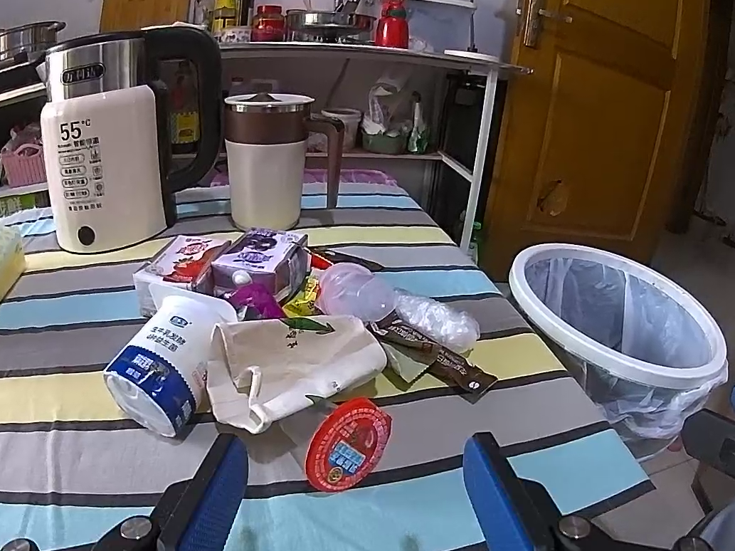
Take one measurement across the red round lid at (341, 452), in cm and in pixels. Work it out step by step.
Physical size ≈ 4.7 cm
Opposite edges: (313, 488), (379, 406)
Size in pixels = √((379 - 313)² + (488 - 406)²) = 105 px
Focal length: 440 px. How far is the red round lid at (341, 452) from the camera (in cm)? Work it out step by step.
Distance from the camera = focal length · physical size / size in pixels = 440 · 4.7 / 105 = 19.7 cm
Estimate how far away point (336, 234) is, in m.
0.44
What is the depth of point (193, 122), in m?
1.15
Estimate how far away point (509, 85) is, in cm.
108.3
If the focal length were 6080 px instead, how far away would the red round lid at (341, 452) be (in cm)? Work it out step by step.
Distance from the camera = focal length · physical size / size in pixels = 6080 · 4.7 / 105 = 272.2 cm
